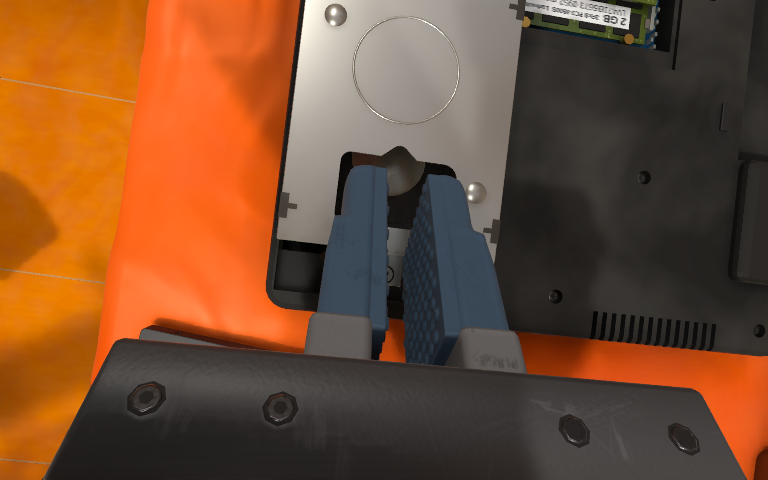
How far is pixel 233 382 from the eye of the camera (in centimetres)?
6.1

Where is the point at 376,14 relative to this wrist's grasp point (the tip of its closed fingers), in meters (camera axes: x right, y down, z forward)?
(-0.006, -0.068, 0.009)

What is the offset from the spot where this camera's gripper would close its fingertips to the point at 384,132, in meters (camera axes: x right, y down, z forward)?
(-0.003, -0.029, 0.010)

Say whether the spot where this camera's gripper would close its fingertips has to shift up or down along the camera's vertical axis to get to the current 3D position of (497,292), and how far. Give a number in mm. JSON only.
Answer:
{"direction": "down", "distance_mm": 17}

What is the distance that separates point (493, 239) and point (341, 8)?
0.090m

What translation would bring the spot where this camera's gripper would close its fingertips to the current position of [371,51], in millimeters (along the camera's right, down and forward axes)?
(-8, -55, 9)

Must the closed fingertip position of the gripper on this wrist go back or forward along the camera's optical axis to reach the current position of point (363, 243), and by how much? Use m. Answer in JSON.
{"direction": "back", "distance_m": 0.037}

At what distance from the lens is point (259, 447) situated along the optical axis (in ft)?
0.184

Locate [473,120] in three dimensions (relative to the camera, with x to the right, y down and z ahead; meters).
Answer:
(0.030, -0.040, 0.144)

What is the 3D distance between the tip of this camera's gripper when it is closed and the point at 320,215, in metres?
0.025

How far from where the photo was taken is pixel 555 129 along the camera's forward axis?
179mm

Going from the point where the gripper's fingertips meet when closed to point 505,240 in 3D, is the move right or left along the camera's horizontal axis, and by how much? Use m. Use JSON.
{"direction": "right", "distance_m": 0.046}

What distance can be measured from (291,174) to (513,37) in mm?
88

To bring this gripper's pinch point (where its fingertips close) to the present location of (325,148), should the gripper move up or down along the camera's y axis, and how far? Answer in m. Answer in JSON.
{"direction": "up", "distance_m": 0.023}

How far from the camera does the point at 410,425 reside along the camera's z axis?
0.061m

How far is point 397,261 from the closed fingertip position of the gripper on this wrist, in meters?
0.018

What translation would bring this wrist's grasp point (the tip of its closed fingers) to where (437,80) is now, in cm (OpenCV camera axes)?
(1.4, -4.7, 1.2)

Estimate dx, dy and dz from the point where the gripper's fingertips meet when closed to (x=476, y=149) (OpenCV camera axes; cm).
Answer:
(2.7, -2.4, 1.3)

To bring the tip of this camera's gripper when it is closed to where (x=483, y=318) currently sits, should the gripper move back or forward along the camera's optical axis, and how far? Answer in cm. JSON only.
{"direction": "back", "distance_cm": 4.7}

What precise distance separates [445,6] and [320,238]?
3.43 inches
